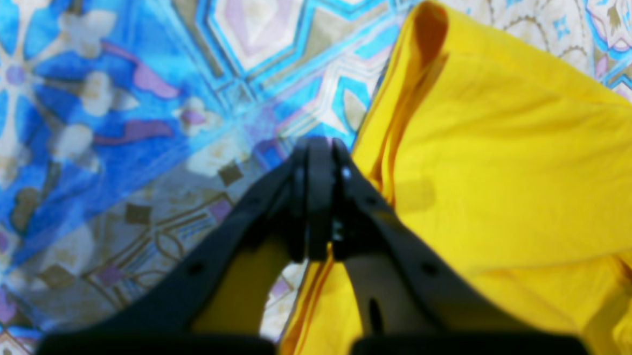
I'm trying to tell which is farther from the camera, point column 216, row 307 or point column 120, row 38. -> point column 120, row 38
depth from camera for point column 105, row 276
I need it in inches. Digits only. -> 4.0
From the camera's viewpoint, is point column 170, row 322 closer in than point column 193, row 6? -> Yes.
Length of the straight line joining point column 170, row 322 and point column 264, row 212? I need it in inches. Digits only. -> 1.4
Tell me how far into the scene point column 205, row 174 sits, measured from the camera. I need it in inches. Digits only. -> 4.0
